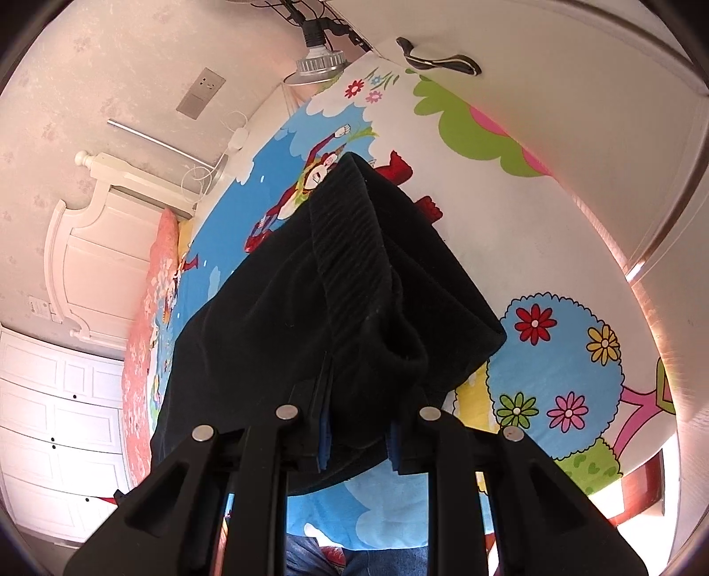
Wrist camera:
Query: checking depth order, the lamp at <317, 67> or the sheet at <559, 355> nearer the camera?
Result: sheet
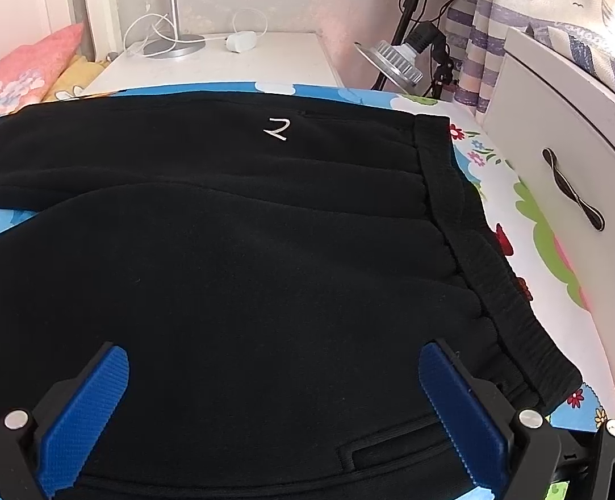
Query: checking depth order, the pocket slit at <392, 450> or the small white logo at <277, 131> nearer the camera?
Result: pocket slit
